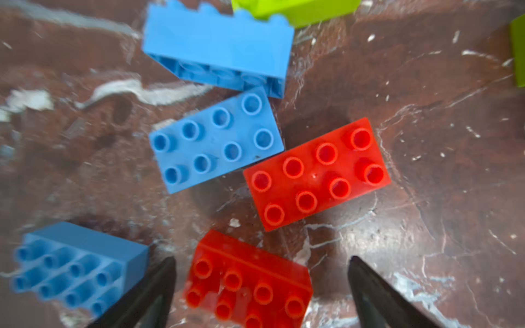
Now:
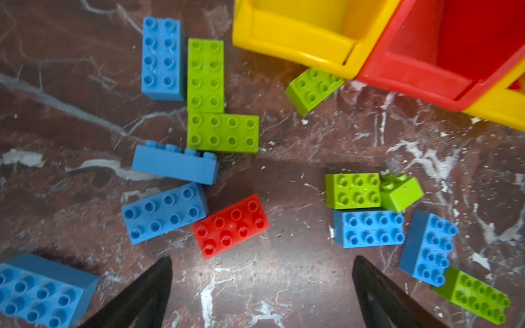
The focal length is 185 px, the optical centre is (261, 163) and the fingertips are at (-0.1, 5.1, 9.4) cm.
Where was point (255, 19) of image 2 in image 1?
out of view
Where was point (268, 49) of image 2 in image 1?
out of view
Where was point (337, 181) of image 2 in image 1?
out of view
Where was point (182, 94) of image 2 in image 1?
out of view
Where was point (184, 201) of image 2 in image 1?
[246, 120]
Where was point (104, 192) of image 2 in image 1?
[128, 128]
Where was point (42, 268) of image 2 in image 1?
[77, 238]
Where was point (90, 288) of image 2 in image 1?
[138, 261]
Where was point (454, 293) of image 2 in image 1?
out of view
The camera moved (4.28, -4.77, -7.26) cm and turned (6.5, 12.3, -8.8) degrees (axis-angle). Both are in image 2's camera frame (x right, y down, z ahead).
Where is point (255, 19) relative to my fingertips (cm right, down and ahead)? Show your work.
Match in image 1: out of view, so can't triangulate
Depth ≈ 15.4 cm
Right of the camera ≈ -0.5 cm
Down from the camera ≈ -11.3 cm
Offset = (right, down, depth) − fingertips = (-0.5, -11.3, 15.4) − (-0.1, 5.1, 9.4) = (-0.4, -16.4, 6.0) cm
Between the fingers? no
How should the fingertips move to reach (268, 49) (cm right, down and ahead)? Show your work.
Match in image 1: out of view, so can't triangulate
Depth ≈ 16.6 cm
Right of the camera ≈ 0.6 cm
Down from the camera ≈ -9.5 cm
Offset = (right, down, depth) − fingertips = (0.6, -9.5, 16.6) − (-0.1, 5.1, 9.4) = (0.7, -14.6, 7.2) cm
Between the fingers? no
